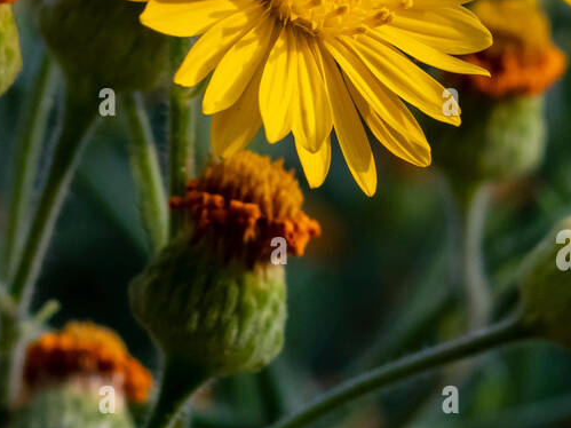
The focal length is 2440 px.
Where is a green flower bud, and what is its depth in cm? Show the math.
Location: (225, 268)
Edges: (191, 366), (266, 158)
Size in the image = √((266 - 191)² + (366 - 158)²) = 221 px
Actual size ≈ 1.5 cm
Distance from the camera = focal length · actual size / size in the image = 2440 · 1.5 / 221 = 16.6 cm
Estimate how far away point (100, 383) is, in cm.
18.8
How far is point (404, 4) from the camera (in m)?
0.17
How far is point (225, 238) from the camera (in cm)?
16.7
